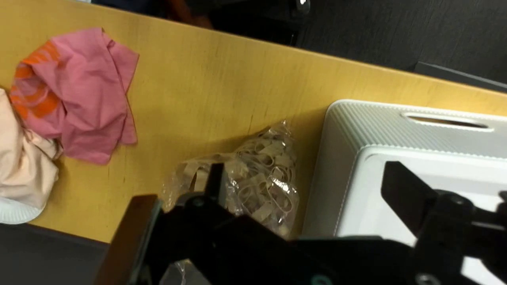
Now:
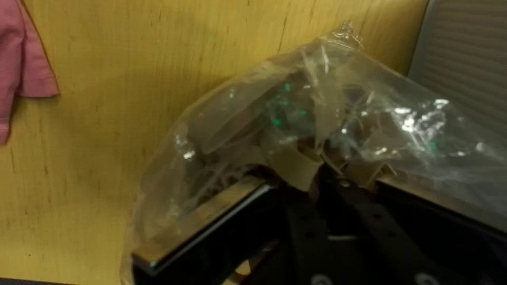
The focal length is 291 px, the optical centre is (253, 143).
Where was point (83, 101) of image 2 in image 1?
[148, 146]
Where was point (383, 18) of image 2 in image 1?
[301, 119]
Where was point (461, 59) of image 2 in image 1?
[326, 148]
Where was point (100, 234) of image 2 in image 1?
hidden
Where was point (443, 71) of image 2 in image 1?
[323, 151]
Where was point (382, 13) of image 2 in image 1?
[301, 117]
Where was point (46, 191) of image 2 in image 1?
[123, 191]
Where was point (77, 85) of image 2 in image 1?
[146, 138]
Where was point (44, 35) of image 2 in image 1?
[134, 115]
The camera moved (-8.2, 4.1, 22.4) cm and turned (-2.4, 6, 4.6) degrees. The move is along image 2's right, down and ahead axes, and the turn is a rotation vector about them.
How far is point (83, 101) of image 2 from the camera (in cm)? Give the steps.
Match in image 1: (148, 146)
Lens distortion: small
With the camera's turn undone = (148, 146) rotated by (2.4, -6, -4.6) degrees = (112, 144)
Shift in y = 144 - 101 = 43 px
Pixels from centre = 144 - 143 = 1 px
Depth = (focal length × move down - pixels from centre × move ahead) / shift = (291 × 4.1 - 1 × 22.4) / 43 = (1193.1 - 22.4) / 43 = 1170.7 / 43 = 27.2 cm
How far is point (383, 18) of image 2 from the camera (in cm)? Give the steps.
Match in image 1: (301, 119)
Lens distortion: small
With the camera's turn undone = (301, 119) rotated by (2.4, -6, -4.6) degrees = (268, 104)
Shift in x = 268 - 383 = -115 px
Pixels from centre = 268 - 253 = 15 px
Depth = (focal length × move right - pixels from centre × move ahead) / shift = (291 × (-8.2) - 15 × 22.4) / (-115) = (-2386.2 - 336) / (-115) = -2722.2 / (-115) = 23.7 cm
